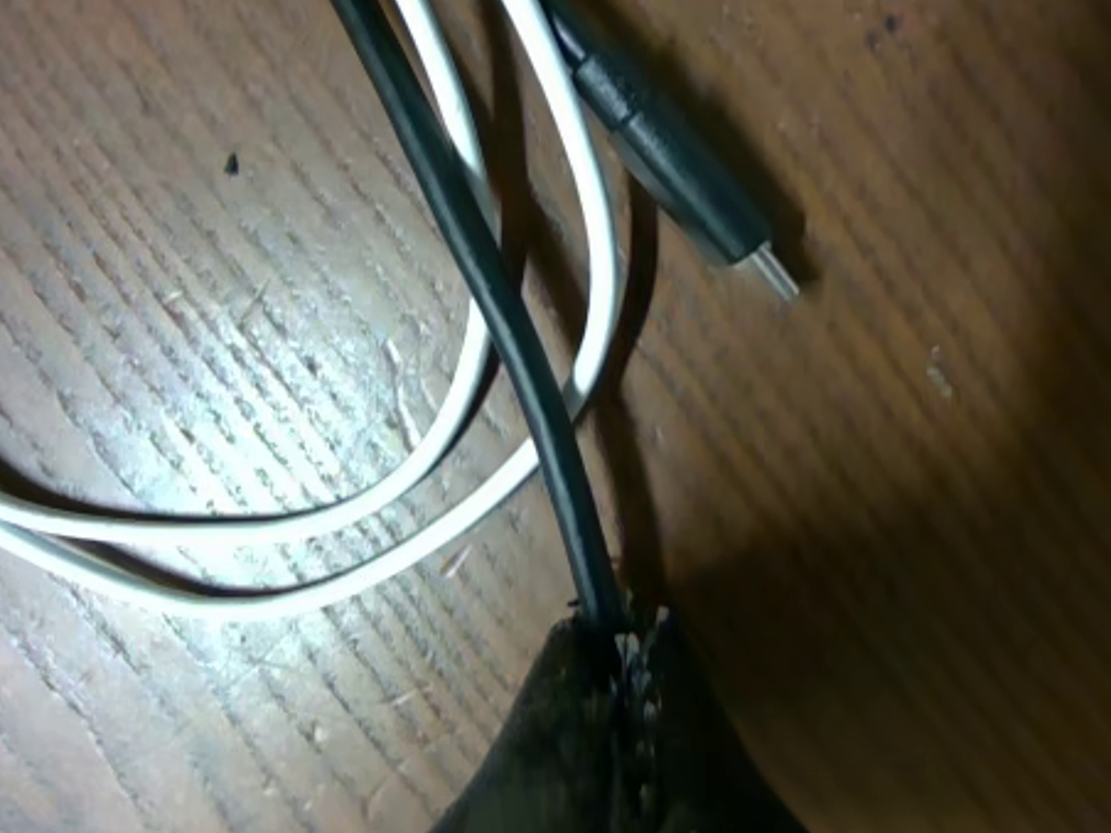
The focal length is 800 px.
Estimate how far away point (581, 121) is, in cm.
8.5
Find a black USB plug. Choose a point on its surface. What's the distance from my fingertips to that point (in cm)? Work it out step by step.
Where the fingertips would meet: at (598, 697), depth ~ 9.5 cm
Black USB plug: at (674, 163), depth ~ 8.3 cm
Ahead = object depth - fingertip depth = 8.3 - 9.5 = -1.2 cm
Right of the fingertips ~ 0.8 cm
Down from the fingertips ~ -6.0 cm
Distance = sqrt(ahead**2 + right**2 + down**2) = sqrt((-1.2)**2 + 0.8**2 + (-6.0)**2) = 6.2 cm
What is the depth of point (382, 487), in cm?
9.5
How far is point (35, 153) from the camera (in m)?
0.092
